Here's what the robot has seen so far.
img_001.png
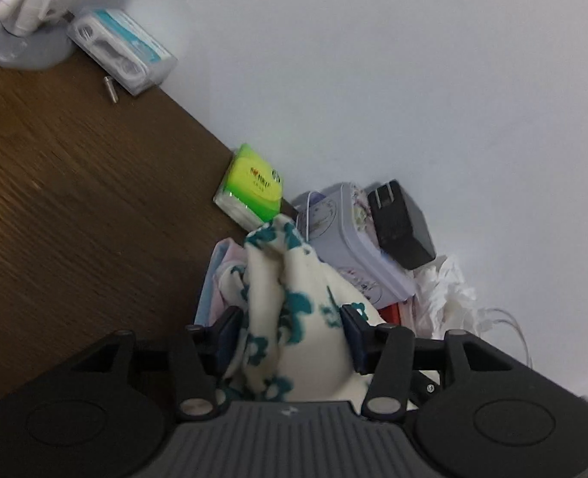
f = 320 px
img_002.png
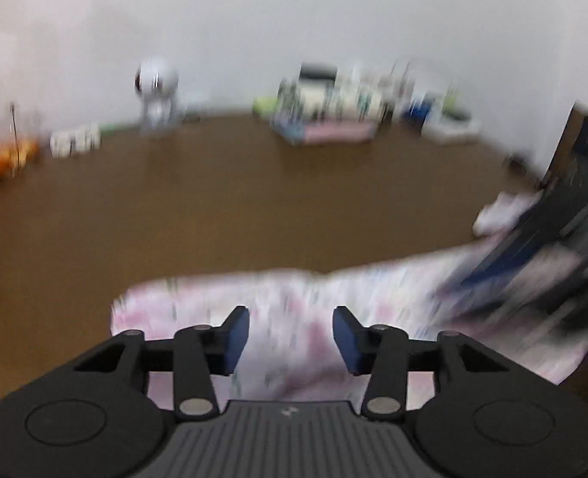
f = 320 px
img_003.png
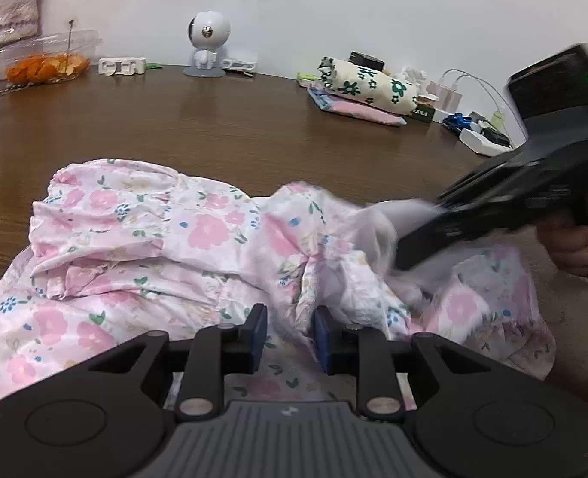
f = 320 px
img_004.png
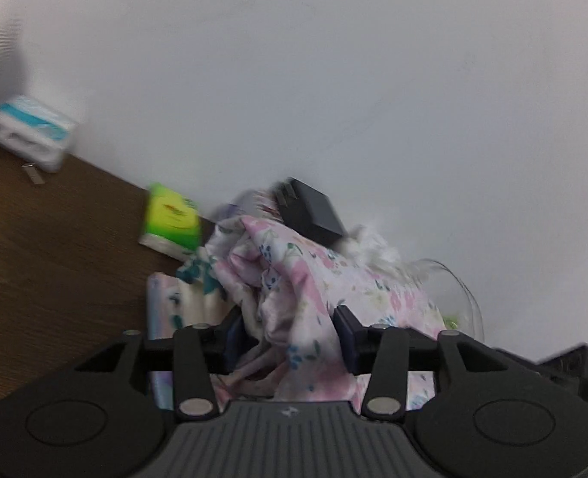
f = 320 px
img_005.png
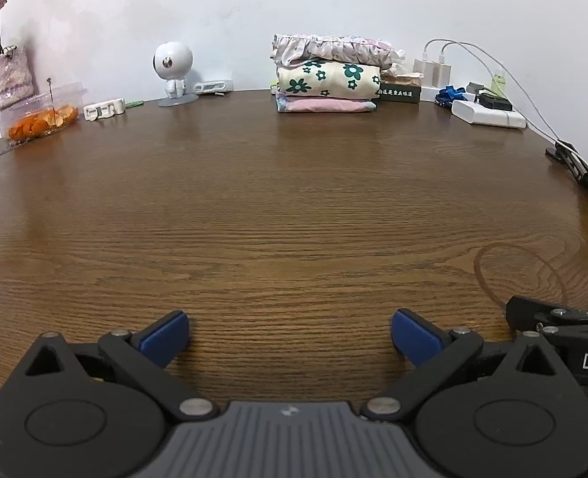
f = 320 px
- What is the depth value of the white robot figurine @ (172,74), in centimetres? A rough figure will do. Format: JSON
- {"value_cm": 53}
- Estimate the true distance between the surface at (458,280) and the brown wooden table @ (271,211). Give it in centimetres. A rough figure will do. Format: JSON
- {"value_cm": 14}
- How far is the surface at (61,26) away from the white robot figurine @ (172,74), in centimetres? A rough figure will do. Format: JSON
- {"value_cm": 40}
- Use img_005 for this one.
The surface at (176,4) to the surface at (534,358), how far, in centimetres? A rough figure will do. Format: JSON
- {"value_cm": 78}
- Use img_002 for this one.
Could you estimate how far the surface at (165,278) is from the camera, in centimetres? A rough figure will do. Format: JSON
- {"value_cm": 26}
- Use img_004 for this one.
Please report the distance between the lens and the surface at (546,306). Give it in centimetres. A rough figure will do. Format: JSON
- {"value_cm": 91}
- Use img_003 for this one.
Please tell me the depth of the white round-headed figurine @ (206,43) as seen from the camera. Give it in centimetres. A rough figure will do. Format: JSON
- {"value_cm": 49}
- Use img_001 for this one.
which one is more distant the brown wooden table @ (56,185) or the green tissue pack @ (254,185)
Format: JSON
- {"value": "green tissue pack"}
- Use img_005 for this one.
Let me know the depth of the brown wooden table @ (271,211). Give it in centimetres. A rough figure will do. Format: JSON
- {"value_cm": 25}
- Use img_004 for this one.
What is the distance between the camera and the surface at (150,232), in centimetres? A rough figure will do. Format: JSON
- {"value_cm": 22}
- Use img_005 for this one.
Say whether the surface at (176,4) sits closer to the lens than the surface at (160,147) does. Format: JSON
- {"value": false}
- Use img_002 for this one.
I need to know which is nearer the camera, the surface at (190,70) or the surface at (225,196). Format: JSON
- {"value": "surface at (225,196)"}
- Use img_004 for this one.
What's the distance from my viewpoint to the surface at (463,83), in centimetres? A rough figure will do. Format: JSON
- {"value_cm": 27}
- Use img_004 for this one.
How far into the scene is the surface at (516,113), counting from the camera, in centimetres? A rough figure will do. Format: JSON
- {"value_cm": 30}
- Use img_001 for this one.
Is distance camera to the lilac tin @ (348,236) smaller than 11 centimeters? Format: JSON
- {"value": false}
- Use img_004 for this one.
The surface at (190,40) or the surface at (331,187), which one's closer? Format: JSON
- {"value": "surface at (190,40)"}
